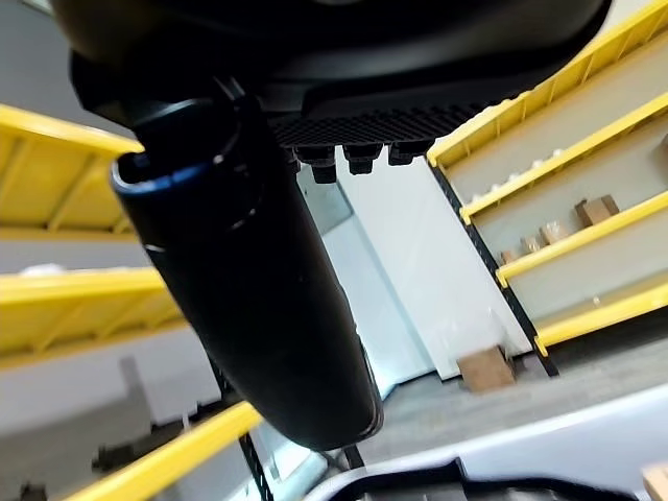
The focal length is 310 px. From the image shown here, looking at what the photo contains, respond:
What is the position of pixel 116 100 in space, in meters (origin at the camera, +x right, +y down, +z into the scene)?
(-0.031, -0.023, 0.045)

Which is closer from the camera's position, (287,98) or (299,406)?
(287,98)

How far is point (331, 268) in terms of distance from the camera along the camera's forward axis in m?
0.067

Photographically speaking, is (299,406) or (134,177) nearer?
(134,177)

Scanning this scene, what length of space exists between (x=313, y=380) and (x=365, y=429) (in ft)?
0.092

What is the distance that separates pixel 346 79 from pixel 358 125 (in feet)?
0.055

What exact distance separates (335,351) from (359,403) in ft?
0.065

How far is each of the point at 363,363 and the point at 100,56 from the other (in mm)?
76

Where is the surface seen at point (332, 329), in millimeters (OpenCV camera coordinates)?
(0, 15, 66)

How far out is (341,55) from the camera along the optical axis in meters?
0.045

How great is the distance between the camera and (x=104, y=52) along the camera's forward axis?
4.2 cm

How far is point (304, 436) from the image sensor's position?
82mm

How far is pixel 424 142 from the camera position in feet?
0.286

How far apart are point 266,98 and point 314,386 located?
5.9 centimetres

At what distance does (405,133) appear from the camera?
7.0 centimetres

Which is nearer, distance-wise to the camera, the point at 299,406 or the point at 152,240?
the point at 152,240

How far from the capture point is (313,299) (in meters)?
0.061

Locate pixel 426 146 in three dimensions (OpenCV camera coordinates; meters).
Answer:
(0.028, -0.034, 0.094)

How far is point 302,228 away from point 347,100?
0.023 metres

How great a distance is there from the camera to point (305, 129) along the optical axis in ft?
0.217

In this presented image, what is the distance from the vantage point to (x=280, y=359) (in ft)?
0.213
